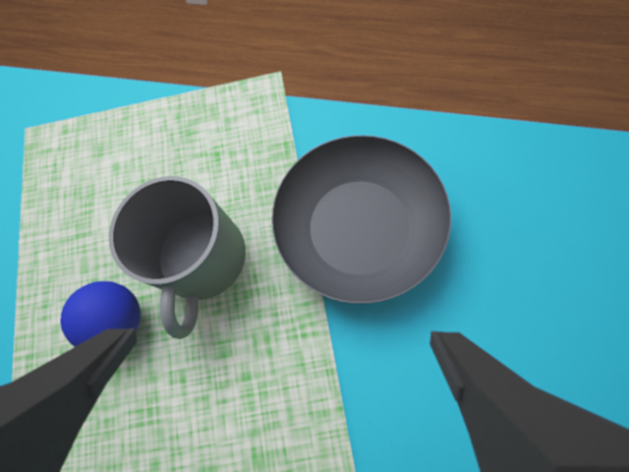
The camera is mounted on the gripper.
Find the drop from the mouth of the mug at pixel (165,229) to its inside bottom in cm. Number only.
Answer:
7
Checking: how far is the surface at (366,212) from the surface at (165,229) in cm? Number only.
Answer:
18
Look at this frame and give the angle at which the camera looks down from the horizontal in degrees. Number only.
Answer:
72
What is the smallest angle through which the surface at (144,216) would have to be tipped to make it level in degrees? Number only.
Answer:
90
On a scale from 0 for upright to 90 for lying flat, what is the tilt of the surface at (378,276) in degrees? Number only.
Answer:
60
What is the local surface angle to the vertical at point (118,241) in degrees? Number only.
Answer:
1
